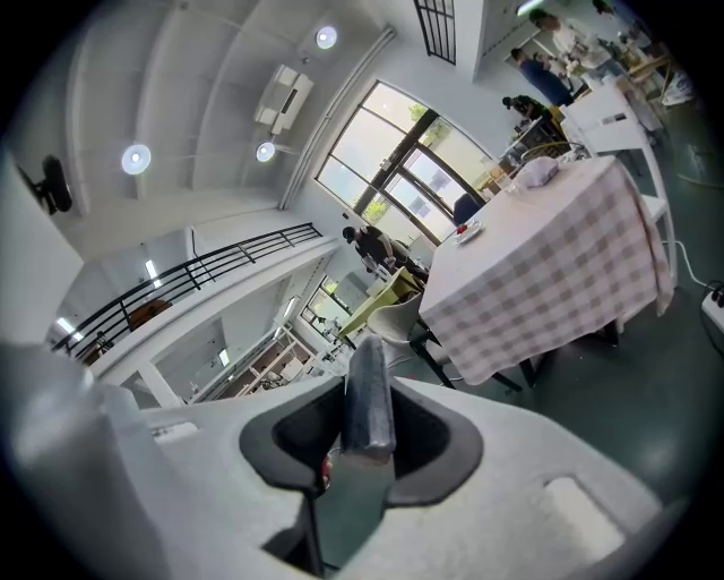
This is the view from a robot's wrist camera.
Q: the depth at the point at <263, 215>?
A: I'd estimate 166 inches.
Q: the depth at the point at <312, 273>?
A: I'd estimate 219 inches.
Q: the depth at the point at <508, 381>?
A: I'd estimate 23 inches.
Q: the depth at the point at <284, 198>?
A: I'd estimate 183 inches.
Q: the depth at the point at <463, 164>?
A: I'd estimate 126 inches.
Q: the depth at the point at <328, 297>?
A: I'd estimate 226 inches.
